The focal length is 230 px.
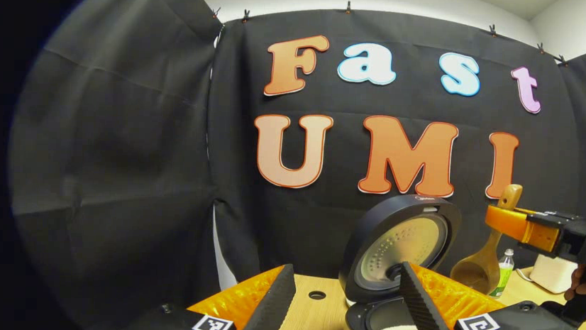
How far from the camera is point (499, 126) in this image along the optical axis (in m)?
0.616

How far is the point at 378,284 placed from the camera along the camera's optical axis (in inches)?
13.51

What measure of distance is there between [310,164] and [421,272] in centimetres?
73.7

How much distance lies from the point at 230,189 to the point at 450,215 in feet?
2.816

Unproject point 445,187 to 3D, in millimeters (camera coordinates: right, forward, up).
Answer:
(544, 682, -93)

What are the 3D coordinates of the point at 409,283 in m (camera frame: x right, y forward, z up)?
(0.068, 0.109, -0.085)

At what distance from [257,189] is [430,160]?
698mm

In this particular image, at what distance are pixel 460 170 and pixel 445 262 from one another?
1.399ft

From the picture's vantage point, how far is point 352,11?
2.700ft

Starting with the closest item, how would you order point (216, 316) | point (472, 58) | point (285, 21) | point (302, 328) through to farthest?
point (216, 316) < point (302, 328) < point (472, 58) < point (285, 21)

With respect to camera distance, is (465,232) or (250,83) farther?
(250,83)

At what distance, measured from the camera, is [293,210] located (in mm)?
883

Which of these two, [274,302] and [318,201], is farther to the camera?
[318,201]

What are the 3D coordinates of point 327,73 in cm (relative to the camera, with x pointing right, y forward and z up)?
(12.2, 83.5, 41.7)

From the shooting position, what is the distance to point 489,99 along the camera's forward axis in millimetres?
632

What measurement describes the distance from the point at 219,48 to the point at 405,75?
88.3 centimetres

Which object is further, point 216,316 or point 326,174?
point 326,174

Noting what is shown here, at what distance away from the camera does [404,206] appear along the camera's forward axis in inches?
11.09

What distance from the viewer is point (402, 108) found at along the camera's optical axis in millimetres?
743

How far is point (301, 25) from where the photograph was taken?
0.883 metres

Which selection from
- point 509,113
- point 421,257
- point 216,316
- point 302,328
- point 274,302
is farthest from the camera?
point 509,113

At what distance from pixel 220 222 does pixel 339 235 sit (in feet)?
1.751

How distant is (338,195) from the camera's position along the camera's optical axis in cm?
81.0
